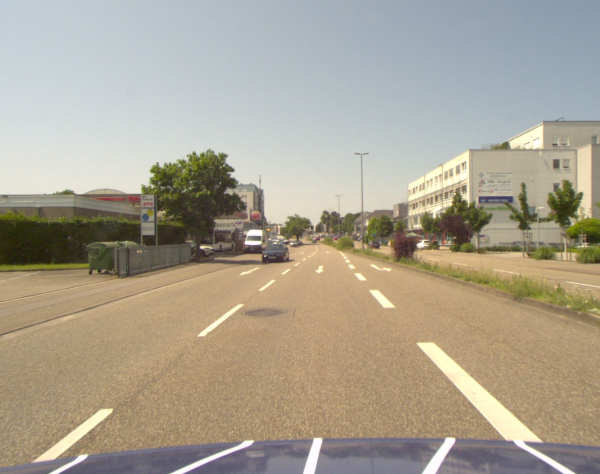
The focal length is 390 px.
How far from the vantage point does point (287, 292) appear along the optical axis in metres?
12.5

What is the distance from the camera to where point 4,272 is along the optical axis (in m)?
20.1

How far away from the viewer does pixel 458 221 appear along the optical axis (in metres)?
42.6

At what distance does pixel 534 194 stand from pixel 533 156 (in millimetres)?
5392

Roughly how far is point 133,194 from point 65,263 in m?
13.3

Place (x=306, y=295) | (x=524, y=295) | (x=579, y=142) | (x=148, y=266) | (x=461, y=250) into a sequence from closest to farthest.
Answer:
(x=524, y=295) → (x=306, y=295) → (x=148, y=266) → (x=461, y=250) → (x=579, y=142)

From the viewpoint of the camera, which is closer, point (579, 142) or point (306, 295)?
point (306, 295)

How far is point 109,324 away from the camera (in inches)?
335

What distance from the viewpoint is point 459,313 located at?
26.6ft

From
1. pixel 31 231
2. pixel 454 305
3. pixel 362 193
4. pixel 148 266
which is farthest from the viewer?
pixel 362 193

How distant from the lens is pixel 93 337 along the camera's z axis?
7284 millimetres

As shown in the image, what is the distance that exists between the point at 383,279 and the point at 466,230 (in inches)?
1267

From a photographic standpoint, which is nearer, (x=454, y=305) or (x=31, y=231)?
(x=454, y=305)

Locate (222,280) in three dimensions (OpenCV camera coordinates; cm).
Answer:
(-337, 190, 1738)

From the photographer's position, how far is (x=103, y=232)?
25.3 metres

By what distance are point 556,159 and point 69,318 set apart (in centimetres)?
6262

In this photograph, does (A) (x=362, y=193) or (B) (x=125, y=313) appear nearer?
(B) (x=125, y=313)

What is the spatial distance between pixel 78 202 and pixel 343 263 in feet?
60.7

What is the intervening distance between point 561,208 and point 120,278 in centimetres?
2618

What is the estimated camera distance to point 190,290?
1388 centimetres

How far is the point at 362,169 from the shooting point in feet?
130

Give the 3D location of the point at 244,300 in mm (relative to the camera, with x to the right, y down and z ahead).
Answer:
(-1557, 1818, 11212)

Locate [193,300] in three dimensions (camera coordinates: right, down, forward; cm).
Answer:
(-304, 184, 1149)
